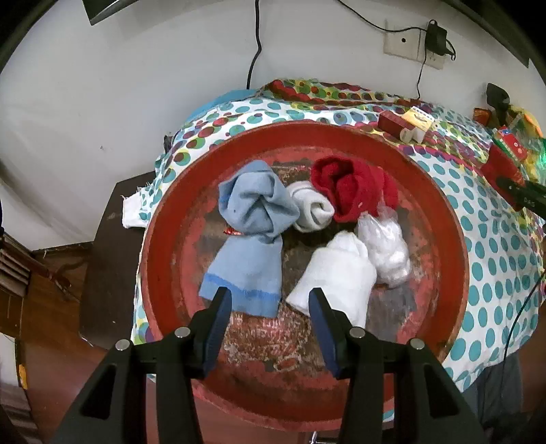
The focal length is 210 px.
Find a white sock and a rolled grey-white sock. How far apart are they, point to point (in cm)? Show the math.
White sock: at (338, 276), depth: about 13.8 cm
Rolled grey-white sock: at (312, 208), depth: about 16.5 cm
Difference across the image: about 5.2 cm
Depth difference = 16.5 - 13.8 = 2.7 cm
Total distance = sqrt(difference across the image^2 + depth difference^2) = sqrt(5.2^2 + 2.7^2) = 5.9 cm
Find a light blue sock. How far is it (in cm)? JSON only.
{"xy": [253, 236], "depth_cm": 16.5}
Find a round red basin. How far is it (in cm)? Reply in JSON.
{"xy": [440, 219], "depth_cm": 17.8}
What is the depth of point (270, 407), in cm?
11.8
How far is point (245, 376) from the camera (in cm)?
14.9
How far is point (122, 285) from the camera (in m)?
0.37
